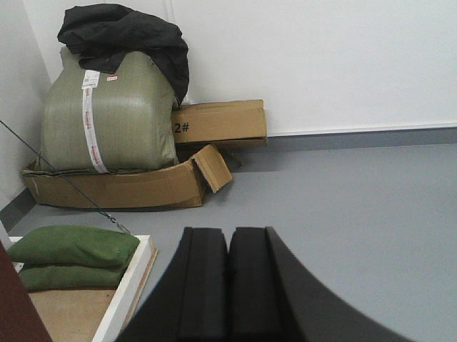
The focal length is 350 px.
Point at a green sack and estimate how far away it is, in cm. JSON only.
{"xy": [81, 245], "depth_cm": 126.6}
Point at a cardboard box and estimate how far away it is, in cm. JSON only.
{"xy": [235, 124], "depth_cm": 179.6}
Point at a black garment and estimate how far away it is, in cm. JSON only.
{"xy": [102, 31], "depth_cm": 162.5}
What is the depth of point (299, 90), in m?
1.97
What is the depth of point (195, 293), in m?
0.10
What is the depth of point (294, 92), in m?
1.97
